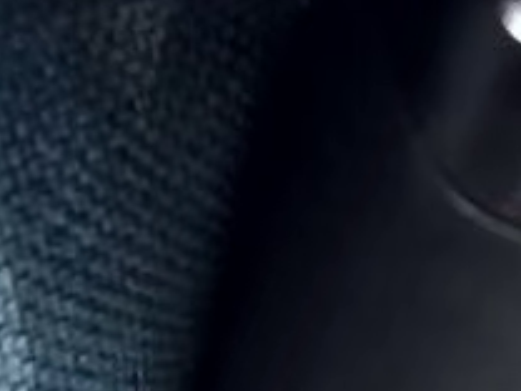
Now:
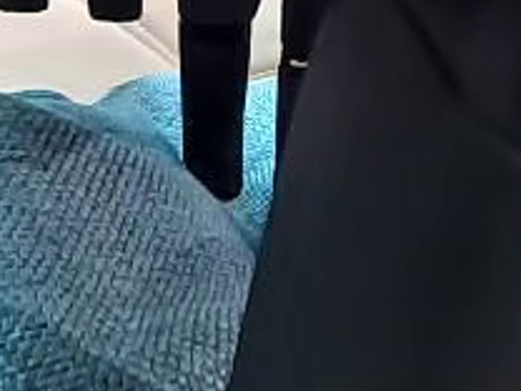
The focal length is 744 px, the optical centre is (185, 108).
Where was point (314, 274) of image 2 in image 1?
on the gripper
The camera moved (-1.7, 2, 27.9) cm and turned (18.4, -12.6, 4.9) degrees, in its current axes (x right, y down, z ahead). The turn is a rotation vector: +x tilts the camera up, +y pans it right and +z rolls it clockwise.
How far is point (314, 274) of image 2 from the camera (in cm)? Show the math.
Match in image 1: it moves with the camera, so can't triangulate
Depth ≈ 6.7 cm
